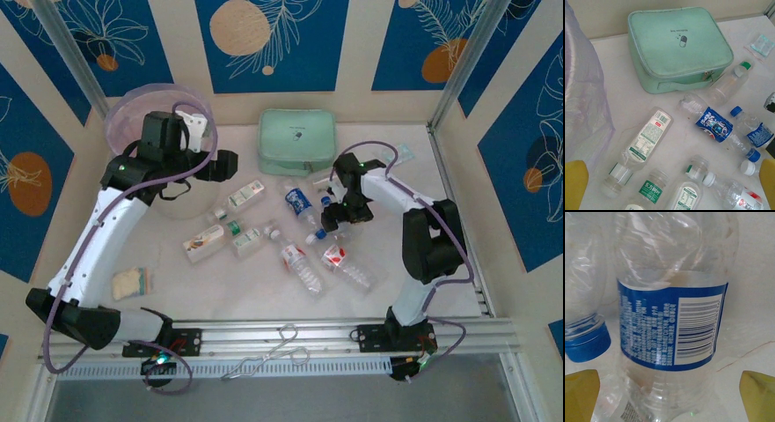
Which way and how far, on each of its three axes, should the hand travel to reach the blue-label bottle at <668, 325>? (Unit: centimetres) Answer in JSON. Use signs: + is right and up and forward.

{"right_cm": -0.1, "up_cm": 3.5, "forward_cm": -0.4}

